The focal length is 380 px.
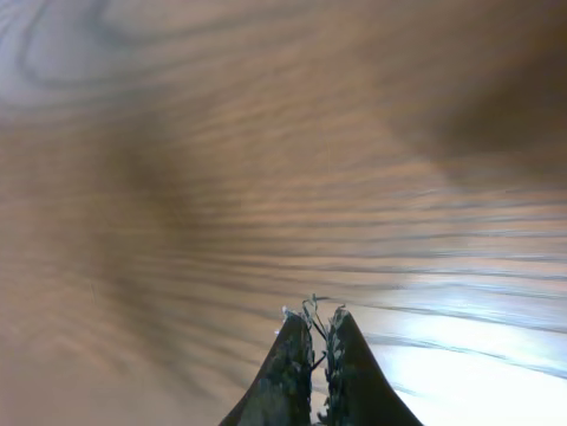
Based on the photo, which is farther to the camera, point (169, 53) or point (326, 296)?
point (169, 53)

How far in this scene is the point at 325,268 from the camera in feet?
0.578

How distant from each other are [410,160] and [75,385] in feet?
1.156

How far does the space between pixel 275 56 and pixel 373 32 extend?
0.049 metres

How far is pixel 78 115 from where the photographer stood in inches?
11.28

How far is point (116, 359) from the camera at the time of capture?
30.0 centimetres

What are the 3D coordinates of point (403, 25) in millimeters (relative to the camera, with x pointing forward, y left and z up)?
(141, -45, 71)

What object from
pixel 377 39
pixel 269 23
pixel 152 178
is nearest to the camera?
pixel 377 39

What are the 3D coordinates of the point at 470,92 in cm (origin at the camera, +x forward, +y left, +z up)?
(13.0, -6.6, 4.2)

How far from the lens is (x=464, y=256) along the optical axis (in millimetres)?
138

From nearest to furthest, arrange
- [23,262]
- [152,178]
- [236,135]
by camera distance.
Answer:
[236,135], [152,178], [23,262]

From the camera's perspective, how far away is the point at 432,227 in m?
0.144

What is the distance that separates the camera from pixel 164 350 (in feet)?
0.856

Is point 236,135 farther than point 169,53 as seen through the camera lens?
No

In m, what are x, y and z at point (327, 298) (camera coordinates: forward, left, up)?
(0.178, -0.021, -0.040)

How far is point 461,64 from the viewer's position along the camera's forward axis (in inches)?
5.14

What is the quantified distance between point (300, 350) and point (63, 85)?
0.983 feet

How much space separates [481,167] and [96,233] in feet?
0.869

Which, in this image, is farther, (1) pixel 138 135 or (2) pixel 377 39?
(1) pixel 138 135

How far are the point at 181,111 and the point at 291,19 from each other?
8.4 cm

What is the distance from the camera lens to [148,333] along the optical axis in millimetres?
270

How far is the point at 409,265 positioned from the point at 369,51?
3.44 inches

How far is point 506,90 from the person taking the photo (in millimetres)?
123
